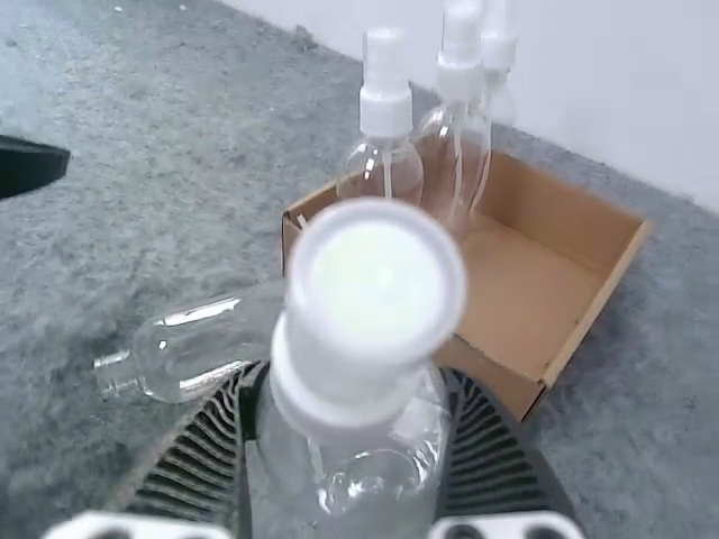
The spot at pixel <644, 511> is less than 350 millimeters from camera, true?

yes

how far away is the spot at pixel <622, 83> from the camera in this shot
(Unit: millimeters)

It's 409 millimeters away.

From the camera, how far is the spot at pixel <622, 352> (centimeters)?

That's 29.7 centimeters.

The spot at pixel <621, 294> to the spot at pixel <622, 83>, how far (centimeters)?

Looks like 18.7 centimeters.

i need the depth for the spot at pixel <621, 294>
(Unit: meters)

0.332 meters, roughly.

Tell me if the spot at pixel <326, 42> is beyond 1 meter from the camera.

no

